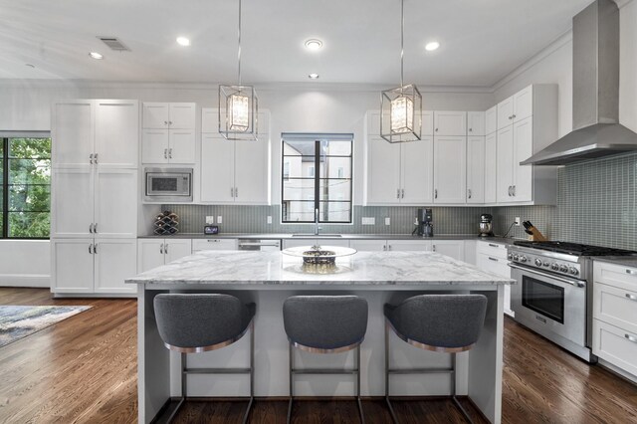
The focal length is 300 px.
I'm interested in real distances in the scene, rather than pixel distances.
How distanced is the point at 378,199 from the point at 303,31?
230 cm

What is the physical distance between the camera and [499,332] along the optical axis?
65.7 inches

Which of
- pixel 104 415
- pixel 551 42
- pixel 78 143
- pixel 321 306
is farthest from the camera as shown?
pixel 78 143

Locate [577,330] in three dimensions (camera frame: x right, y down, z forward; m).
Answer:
(2.20, 1.01, 2.51)

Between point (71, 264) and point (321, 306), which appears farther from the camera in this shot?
point (71, 264)

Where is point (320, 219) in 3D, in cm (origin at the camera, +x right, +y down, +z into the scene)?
(4, 12, 473)

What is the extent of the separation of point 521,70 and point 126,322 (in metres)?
5.73

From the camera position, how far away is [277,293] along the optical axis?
193 cm

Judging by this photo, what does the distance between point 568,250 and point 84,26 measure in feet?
17.1

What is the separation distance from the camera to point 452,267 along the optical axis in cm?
191

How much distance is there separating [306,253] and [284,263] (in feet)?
0.58

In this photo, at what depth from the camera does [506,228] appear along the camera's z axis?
4309 millimetres

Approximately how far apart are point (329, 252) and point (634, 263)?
7.21ft

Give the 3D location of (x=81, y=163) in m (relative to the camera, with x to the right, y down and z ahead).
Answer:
(-3.19, -0.65, 3.97)

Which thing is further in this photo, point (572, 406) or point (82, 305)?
point (82, 305)

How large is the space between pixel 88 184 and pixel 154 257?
1325mm

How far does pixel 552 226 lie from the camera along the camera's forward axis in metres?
3.47

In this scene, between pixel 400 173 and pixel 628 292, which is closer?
pixel 628 292

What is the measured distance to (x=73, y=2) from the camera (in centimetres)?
272

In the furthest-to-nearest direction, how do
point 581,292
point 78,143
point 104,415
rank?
point 78,143 > point 581,292 > point 104,415

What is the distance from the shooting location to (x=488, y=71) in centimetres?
400

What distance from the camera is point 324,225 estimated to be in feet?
15.2

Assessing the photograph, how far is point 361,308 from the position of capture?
150 cm
